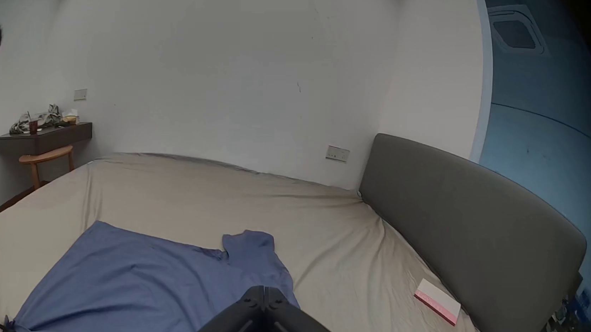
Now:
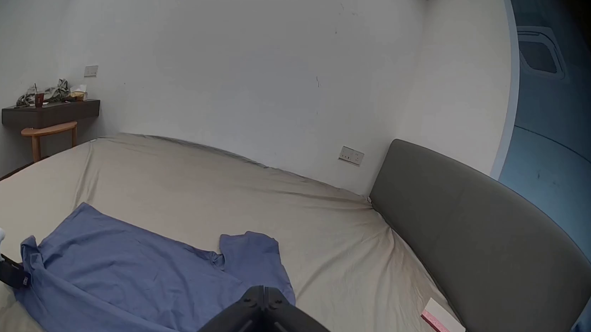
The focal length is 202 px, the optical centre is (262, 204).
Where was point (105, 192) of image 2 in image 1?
[112, 209]
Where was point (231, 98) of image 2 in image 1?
[218, 110]
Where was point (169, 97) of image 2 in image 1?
[158, 114]
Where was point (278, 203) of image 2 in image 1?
[271, 206]
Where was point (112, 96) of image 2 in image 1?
[103, 118]
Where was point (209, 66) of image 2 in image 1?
[195, 81]
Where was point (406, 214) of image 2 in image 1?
[394, 204]
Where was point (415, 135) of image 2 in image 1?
[396, 128]
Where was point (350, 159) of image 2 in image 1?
[337, 157]
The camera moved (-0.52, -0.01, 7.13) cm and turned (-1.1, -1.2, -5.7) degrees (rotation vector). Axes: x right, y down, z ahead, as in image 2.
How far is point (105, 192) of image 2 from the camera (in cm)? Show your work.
Match in image 1: (112, 209)
Lens distortion: too large to triangulate
Depth ≈ 58.5 cm
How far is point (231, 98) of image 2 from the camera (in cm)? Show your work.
Match in image 1: (218, 110)
Lens distortion: too large to triangulate
Depth ≈ 118.8 cm
